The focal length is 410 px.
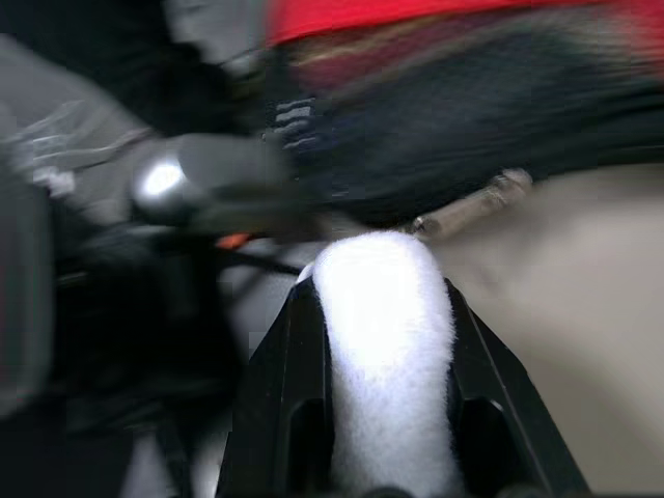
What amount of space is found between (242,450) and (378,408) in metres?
0.021

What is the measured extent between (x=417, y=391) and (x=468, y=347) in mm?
12

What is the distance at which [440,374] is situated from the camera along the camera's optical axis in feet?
0.216

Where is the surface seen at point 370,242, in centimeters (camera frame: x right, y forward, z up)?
(0.9, 8.2, 0.1)

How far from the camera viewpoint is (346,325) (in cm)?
7.0

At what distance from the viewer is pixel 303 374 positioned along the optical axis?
64mm

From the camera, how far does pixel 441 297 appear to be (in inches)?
2.90

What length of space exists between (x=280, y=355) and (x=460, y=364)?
29mm

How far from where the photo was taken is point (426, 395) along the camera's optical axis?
6.4 centimetres

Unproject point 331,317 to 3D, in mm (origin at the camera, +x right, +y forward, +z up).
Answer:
(1, 72, -12)

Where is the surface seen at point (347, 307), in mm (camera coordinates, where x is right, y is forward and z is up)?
(4, 72, -10)

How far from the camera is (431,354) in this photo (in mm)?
66

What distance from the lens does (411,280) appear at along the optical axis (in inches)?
2.91

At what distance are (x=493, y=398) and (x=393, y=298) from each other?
22 mm

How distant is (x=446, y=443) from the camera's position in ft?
0.208

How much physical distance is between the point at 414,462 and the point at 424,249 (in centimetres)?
3.9

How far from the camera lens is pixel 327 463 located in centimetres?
6.3

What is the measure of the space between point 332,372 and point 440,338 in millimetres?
19
